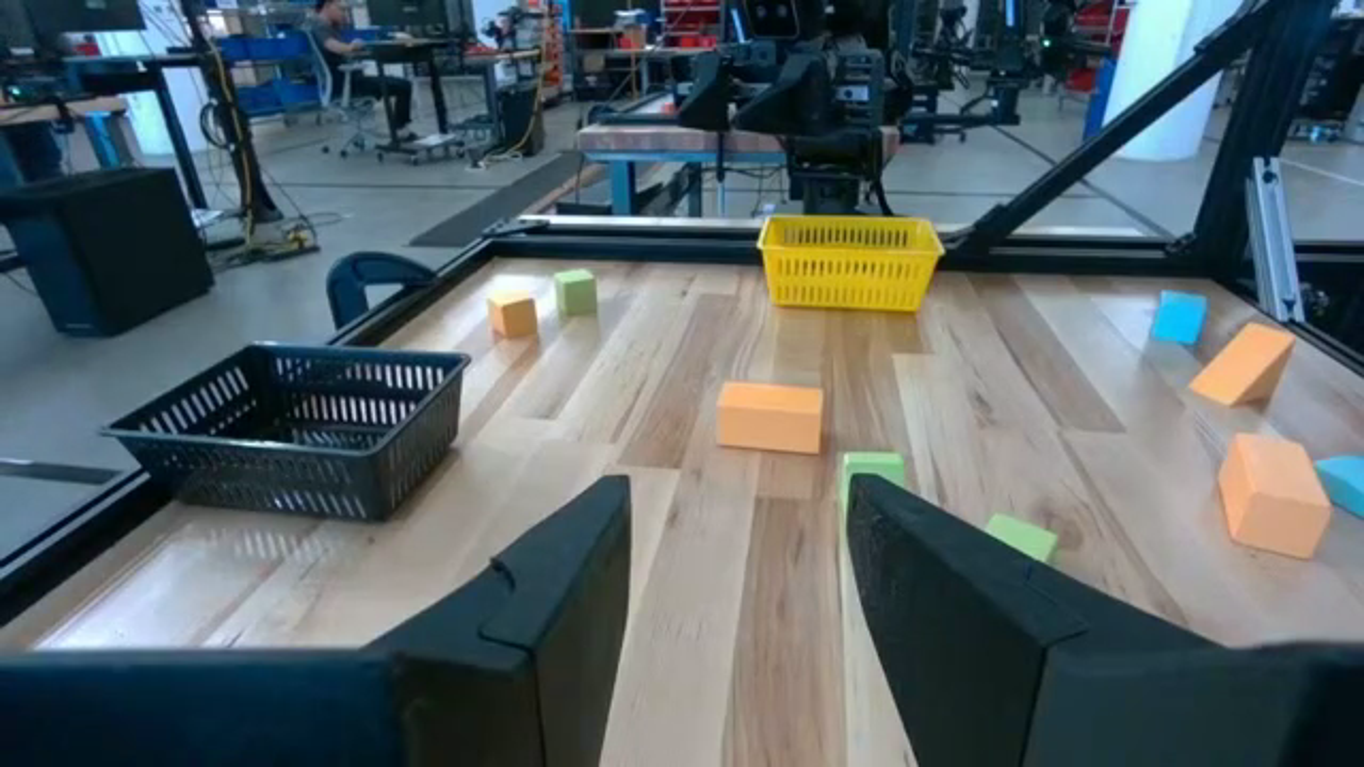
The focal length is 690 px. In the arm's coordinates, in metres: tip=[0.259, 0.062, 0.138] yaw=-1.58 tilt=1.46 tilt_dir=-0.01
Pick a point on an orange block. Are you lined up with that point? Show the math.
Orange block: pixel (1275, 503)
Where the gripper would land if lowered straight down: below the image
Gap right in the image ≈ 0.260 m
Gap up in the image ≈ 0.171 m
Image right, in the arm's axes = (cos(yaw), sin(yaw)) = (cos(-1.58), sin(-1.58)) = (-0.009, -1.000)
Image up, in the arm's axes = (-sin(yaw), cos(yaw)) = (1.000, -0.009)
Move = gap right · image right + gap up · image up = 0.260 · (-0.009, -1.000) + 0.171 · (1.000, -0.009) = (0.169, -0.262) m
New position = tip + move = (0.259, 0.062) + (0.169, -0.262) = (0.428, -0.200) m
Distance to move = √(0.169² + (-0.262)²) = 0.312 m
Lined up (within 0.02 m)? 0.312 ≥ 0.02, so no
